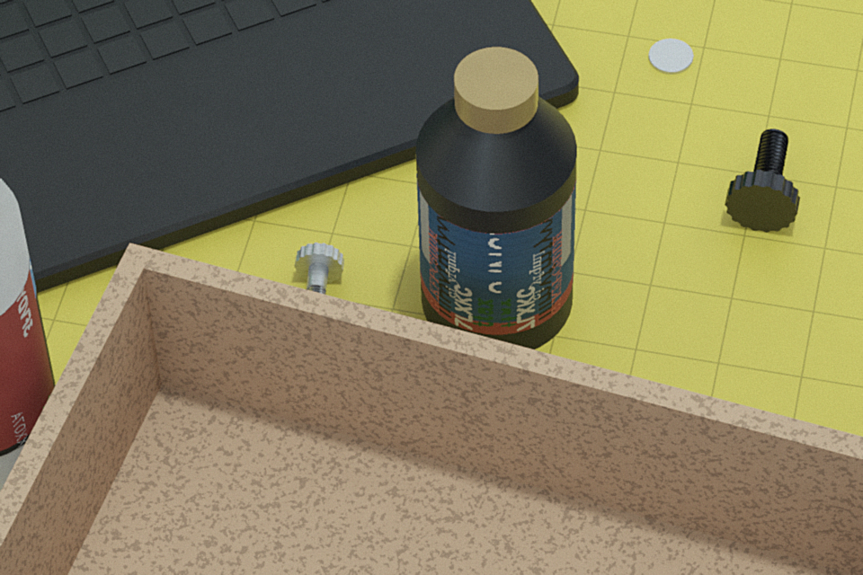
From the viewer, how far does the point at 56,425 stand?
1.036 meters

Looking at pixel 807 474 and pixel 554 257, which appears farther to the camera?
pixel 554 257

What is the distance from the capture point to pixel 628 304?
115.8 cm

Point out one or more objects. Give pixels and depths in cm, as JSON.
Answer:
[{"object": "bolt", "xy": [764, 189], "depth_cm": 115.7}]

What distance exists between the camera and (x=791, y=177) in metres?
1.195

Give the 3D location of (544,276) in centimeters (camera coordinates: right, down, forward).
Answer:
(4.2, -0.4, 111.2)

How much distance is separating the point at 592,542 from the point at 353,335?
0.117m

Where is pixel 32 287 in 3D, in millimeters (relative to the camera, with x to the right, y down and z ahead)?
(-139, 0, 1035)

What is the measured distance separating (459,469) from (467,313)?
2.39 inches

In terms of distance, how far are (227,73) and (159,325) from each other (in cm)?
15.6

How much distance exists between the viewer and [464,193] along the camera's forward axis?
1.073m

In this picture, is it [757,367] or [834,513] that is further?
[757,367]

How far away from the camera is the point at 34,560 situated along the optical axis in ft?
3.422

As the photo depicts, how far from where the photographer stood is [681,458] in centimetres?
105.6

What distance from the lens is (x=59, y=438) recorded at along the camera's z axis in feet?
3.400

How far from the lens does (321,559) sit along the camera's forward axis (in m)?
1.085

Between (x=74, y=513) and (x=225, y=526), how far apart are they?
5.8 cm

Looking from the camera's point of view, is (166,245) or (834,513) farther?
(166,245)
